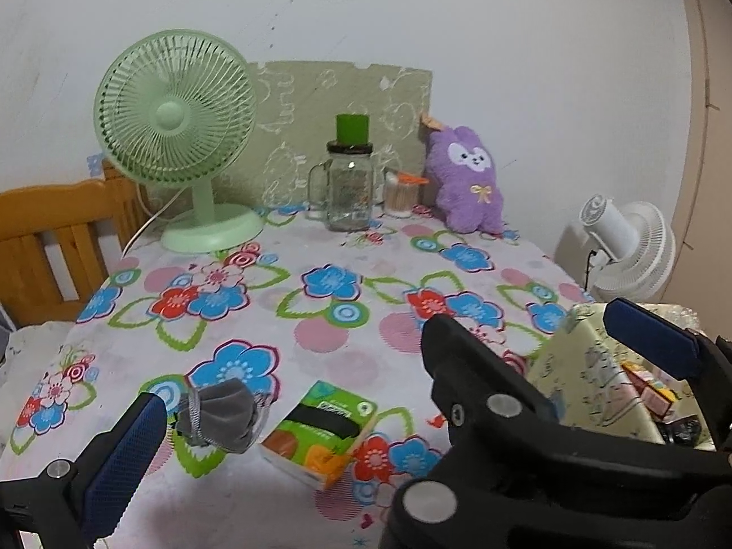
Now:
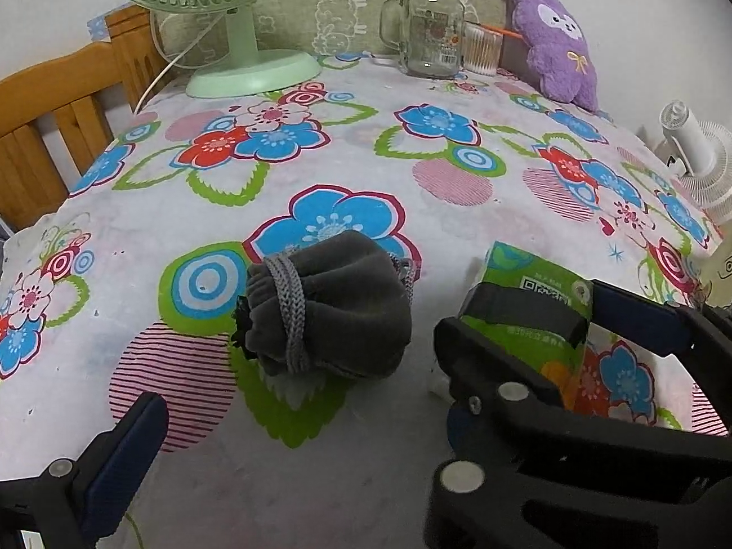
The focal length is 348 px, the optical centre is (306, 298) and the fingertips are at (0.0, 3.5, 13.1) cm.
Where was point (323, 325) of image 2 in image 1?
[208, 423]
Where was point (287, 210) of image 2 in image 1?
[212, 356]
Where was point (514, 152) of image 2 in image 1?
[383, 302]
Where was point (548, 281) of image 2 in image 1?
[337, 404]
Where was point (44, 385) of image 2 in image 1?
[66, 444]
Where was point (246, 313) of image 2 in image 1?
[177, 414]
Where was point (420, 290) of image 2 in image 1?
[274, 407]
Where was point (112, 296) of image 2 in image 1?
[109, 397]
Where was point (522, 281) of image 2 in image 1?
[320, 404]
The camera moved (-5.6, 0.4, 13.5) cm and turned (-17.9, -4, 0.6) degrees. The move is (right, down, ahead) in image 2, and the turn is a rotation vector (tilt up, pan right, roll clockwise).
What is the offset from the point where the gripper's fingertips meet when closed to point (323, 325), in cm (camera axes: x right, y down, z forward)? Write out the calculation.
Same point in image 1: (208, 423)
Lens distortion: too large to triangulate
Estimated depth ~ 10.2 cm
Right of the camera = (x - centre x) * depth / focal length = (323 - 306) * 10.2 / 348 = 0.5 cm
Down from the camera = (y - centre y) * depth / focal length = (325 - 298) * 10.2 / 348 = 0.8 cm
From the fingertips = (right, down, depth) - fingertips = (0.5, 0.8, 10.2) - (0.0, 3.5, 13.1) = (0.5, -2.7, -2.9) cm
Would closing now pinch that exact spot? no
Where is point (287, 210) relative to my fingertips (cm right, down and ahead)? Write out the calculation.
Same point in image 1: (212, 356)
Lens distortion: too large to triangulate
Estimated depth ~ 19.0 cm
Right of the camera = (x - centre x) * depth / focal length = (287 - 306) * 19.0 / 348 = -1.0 cm
Down from the camera = (y - centre y) * depth / focal length = (210 - 298) * 19.0 / 348 = -4.8 cm
From the fingertips = (right, down, depth) - fingertips = (-1.0, -4.8, 19.0) - (0.0, 3.5, 13.1) = (-1.0, -8.3, 5.9) cm
Would closing now pinch that exact spot? no
